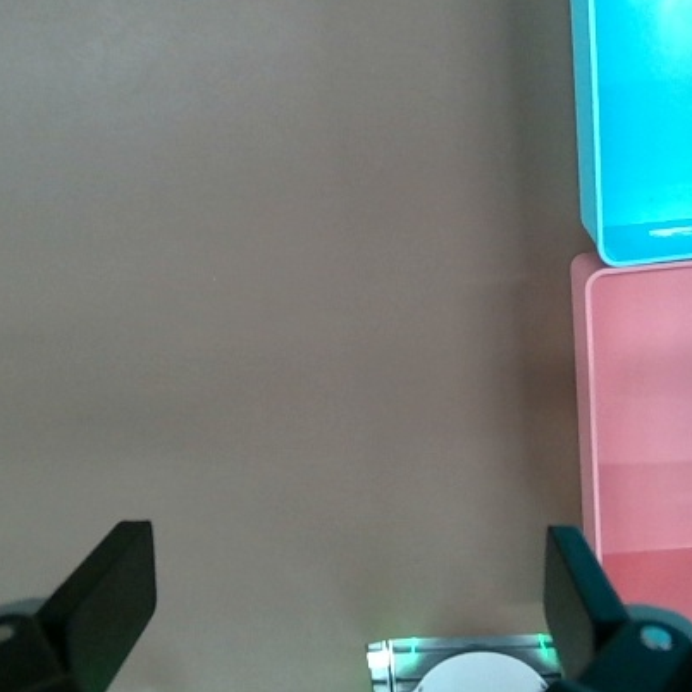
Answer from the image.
Lining the jaws up with the blue bin seen at (x=591, y=71) requires a translation of 144 millimeters right and 179 millimeters up.
The side offset from the fingertips to the pink-red tub seen at (x=591, y=450) works out to 169 millimeters right.
Counting only the direction the gripper points, the pink-red tub seen at (x=591, y=450) is ahead of the jaw tips by 363 millimeters.
